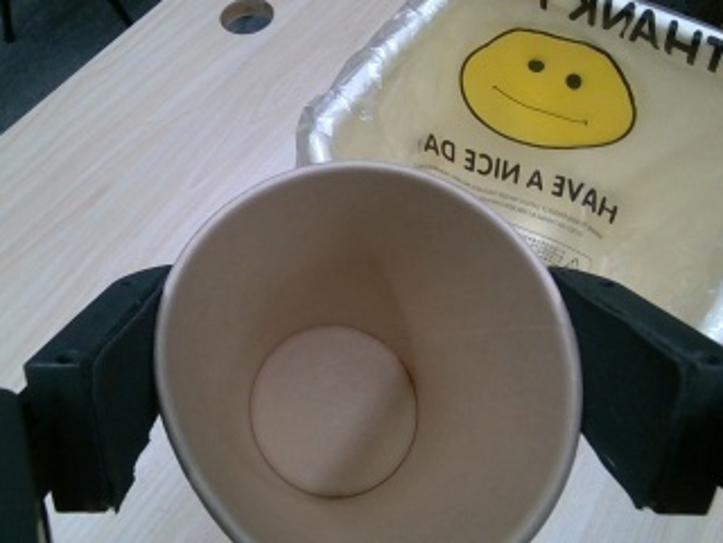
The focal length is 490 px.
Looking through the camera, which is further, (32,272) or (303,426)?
(32,272)

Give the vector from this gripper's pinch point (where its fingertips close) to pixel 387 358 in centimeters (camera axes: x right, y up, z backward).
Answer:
(0.7, -1.9, -3.4)

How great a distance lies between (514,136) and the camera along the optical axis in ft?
0.995

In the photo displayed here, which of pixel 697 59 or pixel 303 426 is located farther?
pixel 697 59

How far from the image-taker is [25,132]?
381 millimetres

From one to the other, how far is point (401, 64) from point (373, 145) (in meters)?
0.044

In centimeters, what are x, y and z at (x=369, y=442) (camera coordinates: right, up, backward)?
(0.2, -4.7, -13.6)

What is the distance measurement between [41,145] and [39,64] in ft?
3.984

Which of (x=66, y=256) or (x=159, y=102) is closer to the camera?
(x=66, y=256)

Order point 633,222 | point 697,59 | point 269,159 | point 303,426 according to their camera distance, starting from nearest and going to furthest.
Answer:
point 303,426 < point 697,59 < point 633,222 < point 269,159

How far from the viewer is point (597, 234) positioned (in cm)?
31.8

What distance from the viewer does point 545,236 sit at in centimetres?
33.1

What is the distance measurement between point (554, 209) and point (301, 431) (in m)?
0.247

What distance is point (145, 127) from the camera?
38.5 centimetres

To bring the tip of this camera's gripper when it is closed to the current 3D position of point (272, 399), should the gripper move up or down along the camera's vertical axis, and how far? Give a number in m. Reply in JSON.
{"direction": "down", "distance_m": 0.031}

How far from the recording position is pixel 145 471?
27.5cm

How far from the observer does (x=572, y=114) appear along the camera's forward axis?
0.914ft

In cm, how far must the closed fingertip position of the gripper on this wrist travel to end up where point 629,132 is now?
22.4

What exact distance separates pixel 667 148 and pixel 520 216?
9.1 cm

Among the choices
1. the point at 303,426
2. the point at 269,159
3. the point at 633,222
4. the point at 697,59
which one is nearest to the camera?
the point at 303,426

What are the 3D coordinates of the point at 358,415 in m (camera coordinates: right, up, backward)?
(-0.001, -0.041, -0.139)

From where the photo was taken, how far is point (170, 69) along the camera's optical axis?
0.415 metres

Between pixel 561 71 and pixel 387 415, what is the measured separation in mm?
213

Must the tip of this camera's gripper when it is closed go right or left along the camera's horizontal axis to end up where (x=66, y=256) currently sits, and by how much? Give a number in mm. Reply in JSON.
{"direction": "left", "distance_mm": 212}

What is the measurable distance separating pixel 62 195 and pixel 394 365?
0.329 meters

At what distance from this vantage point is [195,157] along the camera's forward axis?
1.223 ft

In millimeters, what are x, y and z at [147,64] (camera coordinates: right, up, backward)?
(-189, 184, -416)
